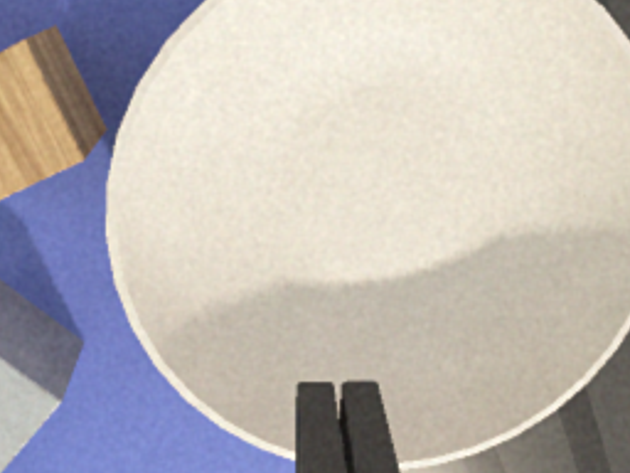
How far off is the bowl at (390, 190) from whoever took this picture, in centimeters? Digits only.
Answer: 27.3
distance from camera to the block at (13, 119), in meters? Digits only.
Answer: 0.218
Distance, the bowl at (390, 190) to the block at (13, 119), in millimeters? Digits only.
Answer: 127
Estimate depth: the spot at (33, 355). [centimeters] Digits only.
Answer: 25.7
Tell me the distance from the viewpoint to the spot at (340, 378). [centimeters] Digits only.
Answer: 28.1
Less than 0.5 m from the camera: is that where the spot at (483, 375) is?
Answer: yes
